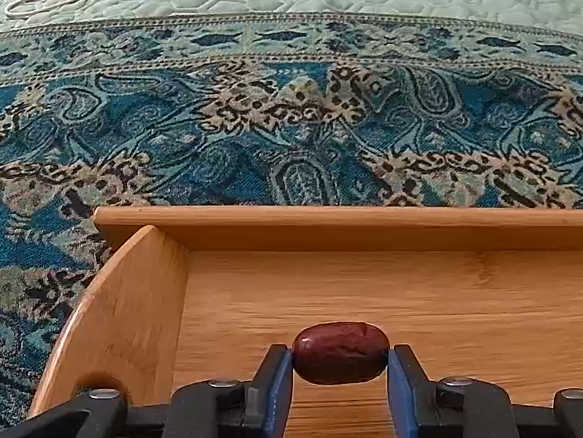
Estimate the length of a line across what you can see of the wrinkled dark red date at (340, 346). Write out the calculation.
Real size: about 1.8 cm
Edge pixels: (339, 321), (343, 384)
Size in the image = sqrt((343 - 339)^2 + (384 - 321)^2) = 63 px
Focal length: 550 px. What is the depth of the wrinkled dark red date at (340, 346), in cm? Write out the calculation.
Distance from the camera = focal length * real size / size in the image = 550 * 1.8 / 63 = 15.7 cm
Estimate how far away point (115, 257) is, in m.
0.195
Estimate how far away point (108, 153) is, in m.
0.285
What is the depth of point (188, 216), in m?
0.221
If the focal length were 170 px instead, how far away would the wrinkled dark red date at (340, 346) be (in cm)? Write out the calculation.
Distance from the camera = focal length * real size / size in the image = 170 * 1.8 / 63 = 4.9 cm
